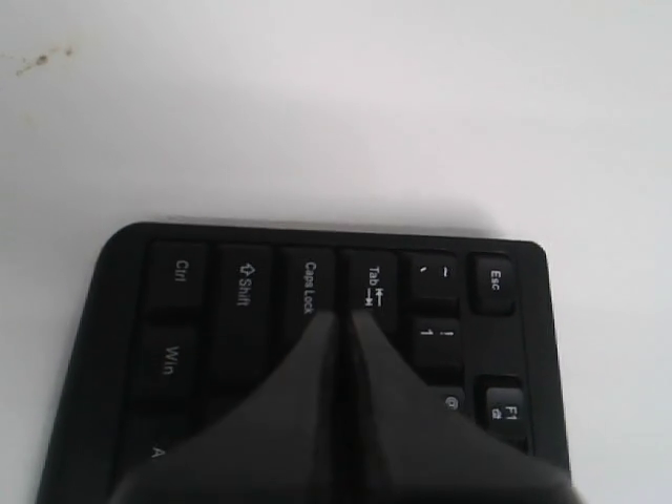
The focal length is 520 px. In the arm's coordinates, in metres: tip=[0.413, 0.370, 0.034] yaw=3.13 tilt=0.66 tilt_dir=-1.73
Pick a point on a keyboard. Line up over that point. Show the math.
Keyboard: at (196, 310)
Spot straight below the gripper: (320, 379)
Gap right in the picture ≈ -0.037 m
Gap up in the picture ≈ 0.019 m
Picture right, in the arm's axes = (cos(yaw), sin(yaw)) = (cos(3.13), sin(3.13)) = (-1.000, 0.012)
Picture up, in the arm's axes = (-sin(yaw), cos(yaw)) = (-0.012, -1.000)
Move = gap right · picture right + gap up · picture up = -0.037 · (-1.000, 0.012) + 0.019 · (-0.012, -1.000) = (0.037, -0.019) m
Goal = tip + move = (0.413, 0.370) + (0.037, -0.019) = (0.450, 0.351) m
Distance to move = √(0.037² + (-0.019)²) = 0.042 m
Already lined up (within 0.02 m)? 0.042 ≥ 0.02, so no
